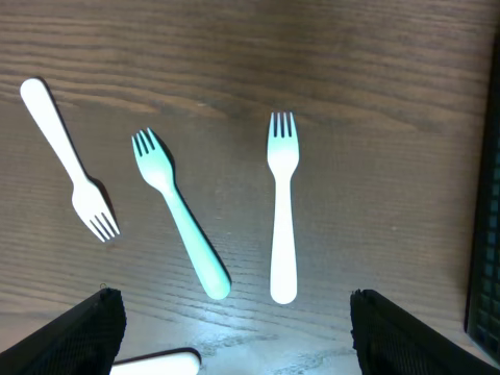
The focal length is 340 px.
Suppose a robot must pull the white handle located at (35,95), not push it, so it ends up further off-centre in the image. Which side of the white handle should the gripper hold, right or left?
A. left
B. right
A
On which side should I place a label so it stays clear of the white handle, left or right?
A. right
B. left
A
